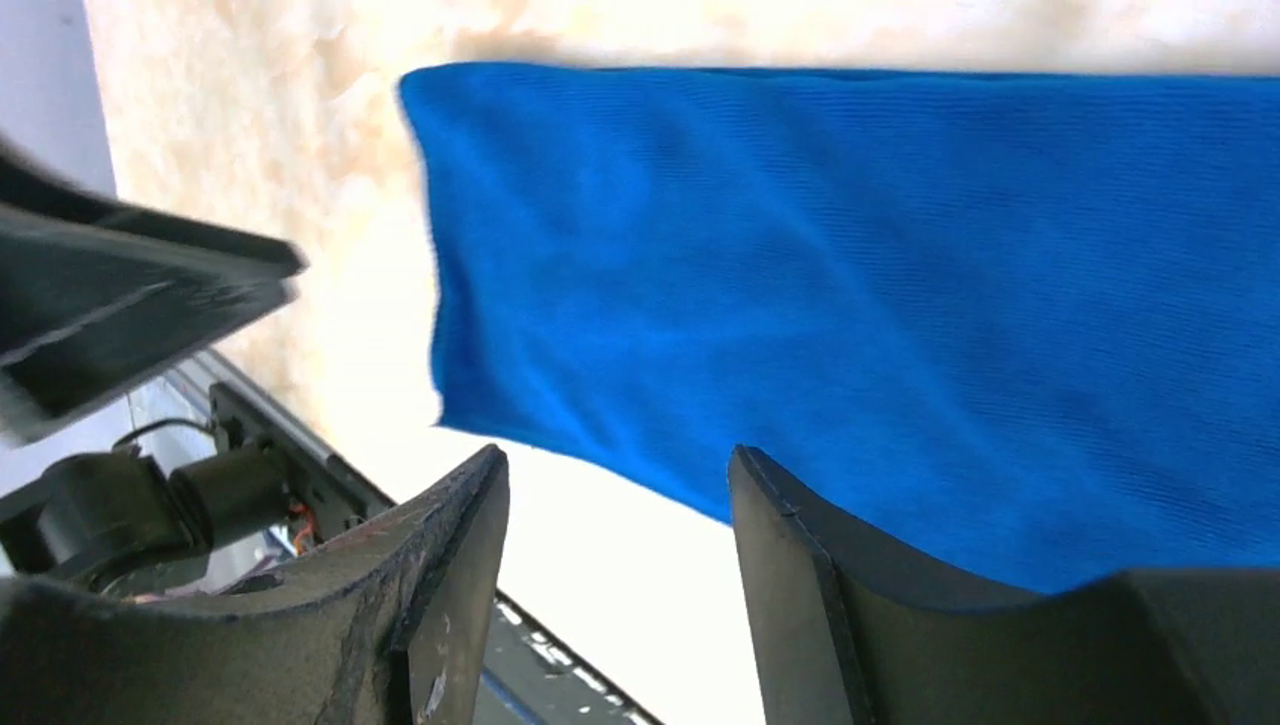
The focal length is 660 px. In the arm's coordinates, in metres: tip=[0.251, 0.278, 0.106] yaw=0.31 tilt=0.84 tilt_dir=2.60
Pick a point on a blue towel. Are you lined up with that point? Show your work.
Blue towel: at (913, 278)
Where the gripper would land if lowered straight down: (779, 374)
Offset right in the picture ≈ 0.038 m
Offset up in the picture ≈ 0.035 m
Picture right, in the arm's axes = (cos(yaw), sin(yaw)) = (cos(0.31), sin(0.31)) = (0.952, 0.305)
Picture up, in the arm's axes = (-sin(yaw), cos(yaw)) = (-0.305, 0.952)
Move = offset right * picture right + offset up * picture up = 0.038 * (0.952, 0.305) + 0.035 * (-0.305, 0.952) = (0.026, 0.045) m
Target = tip + move = (0.251, 0.278) + (0.026, 0.045) = (0.277, 0.323) m
Length of the move = sqrt(0.026^2 + 0.045^2) = 0.052 m
Lined up (within 0.02 m)? 0.052 >= 0.02, so no
